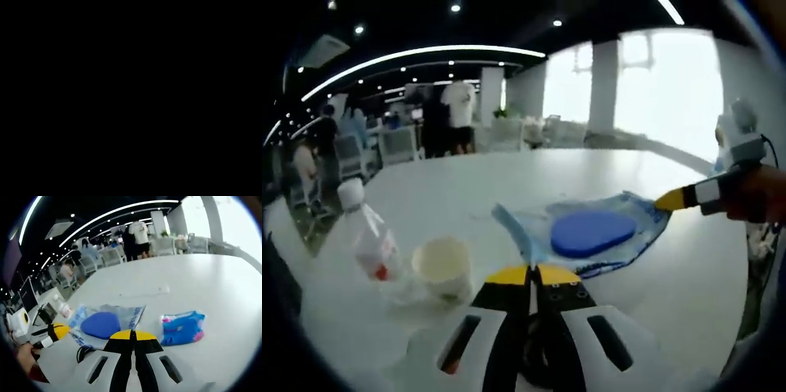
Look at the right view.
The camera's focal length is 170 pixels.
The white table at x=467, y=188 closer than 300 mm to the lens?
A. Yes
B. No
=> B.
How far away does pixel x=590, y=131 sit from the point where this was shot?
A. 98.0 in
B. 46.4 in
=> A.
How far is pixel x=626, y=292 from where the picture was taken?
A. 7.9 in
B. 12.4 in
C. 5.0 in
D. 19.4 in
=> A.
